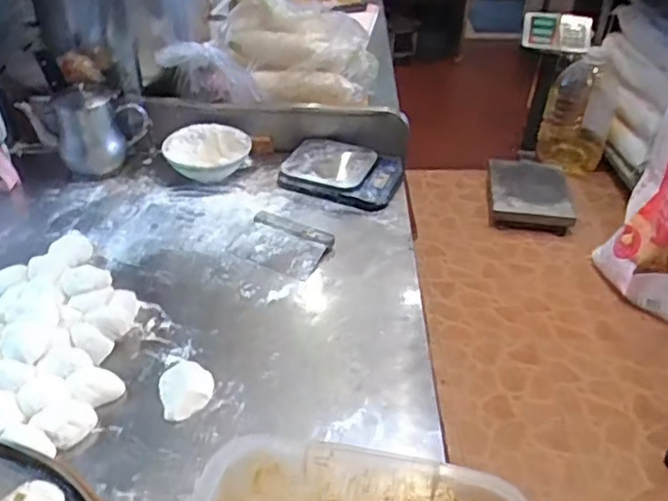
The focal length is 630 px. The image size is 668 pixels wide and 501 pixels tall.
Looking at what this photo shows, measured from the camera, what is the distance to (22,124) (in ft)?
3.757

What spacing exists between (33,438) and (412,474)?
1.382 ft

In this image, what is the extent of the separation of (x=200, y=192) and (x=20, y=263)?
13.07 inches

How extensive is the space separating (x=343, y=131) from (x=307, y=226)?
326 mm

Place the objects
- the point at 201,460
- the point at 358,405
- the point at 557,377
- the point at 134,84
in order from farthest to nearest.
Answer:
1. the point at 557,377
2. the point at 134,84
3. the point at 358,405
4. the point at 201,460

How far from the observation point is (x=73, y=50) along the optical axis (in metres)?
1.128

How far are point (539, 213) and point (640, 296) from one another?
22.71 inches

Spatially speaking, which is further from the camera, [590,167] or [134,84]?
[590,167]

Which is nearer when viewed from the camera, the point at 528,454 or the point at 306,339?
the point at 306,339

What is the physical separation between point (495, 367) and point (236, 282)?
1.227 metres

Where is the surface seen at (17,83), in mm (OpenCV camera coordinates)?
(-598, -316, 1181)

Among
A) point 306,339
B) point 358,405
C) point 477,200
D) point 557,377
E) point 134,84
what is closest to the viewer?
point 358,405

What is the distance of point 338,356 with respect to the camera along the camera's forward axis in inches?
32.50

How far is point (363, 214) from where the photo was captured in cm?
107.7

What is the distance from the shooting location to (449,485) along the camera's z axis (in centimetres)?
54.1

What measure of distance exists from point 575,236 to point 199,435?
212.4cm

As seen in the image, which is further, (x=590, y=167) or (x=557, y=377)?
(x=590, y=167)

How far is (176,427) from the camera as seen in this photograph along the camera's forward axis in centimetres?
73.2

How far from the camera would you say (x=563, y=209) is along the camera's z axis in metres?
2.582

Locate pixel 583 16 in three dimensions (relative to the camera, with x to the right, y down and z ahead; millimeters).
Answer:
(946, -886, 2425)

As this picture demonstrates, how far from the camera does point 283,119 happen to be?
120.2 centimetres

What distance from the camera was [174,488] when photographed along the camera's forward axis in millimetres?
669

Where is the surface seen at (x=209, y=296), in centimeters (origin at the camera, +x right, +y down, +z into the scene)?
(-18.1, 6.6, 90.9)
